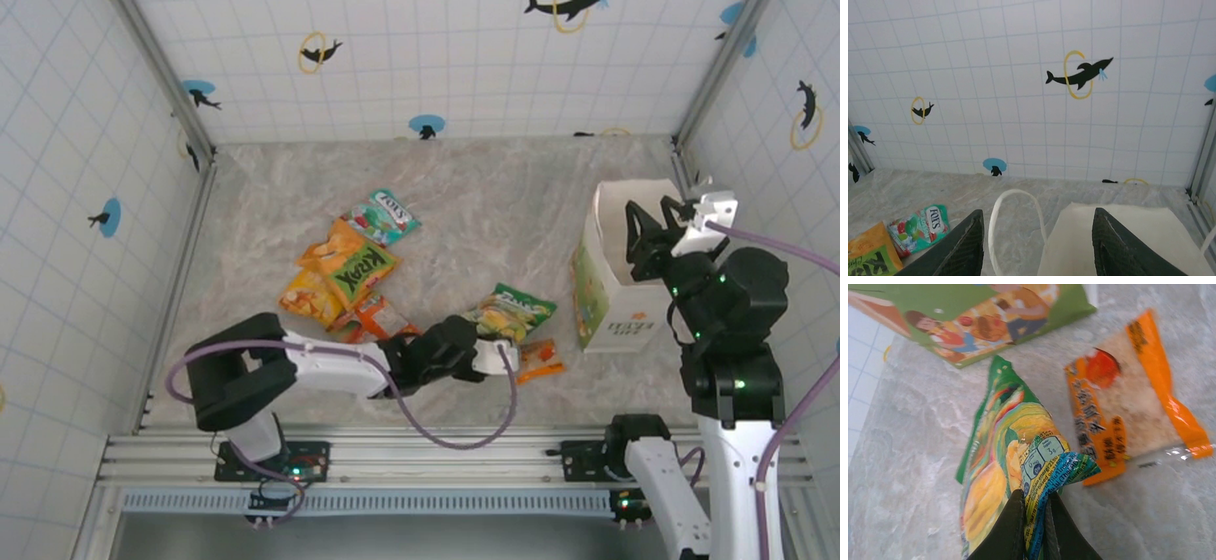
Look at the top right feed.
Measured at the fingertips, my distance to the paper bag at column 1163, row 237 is 23.9 cm.
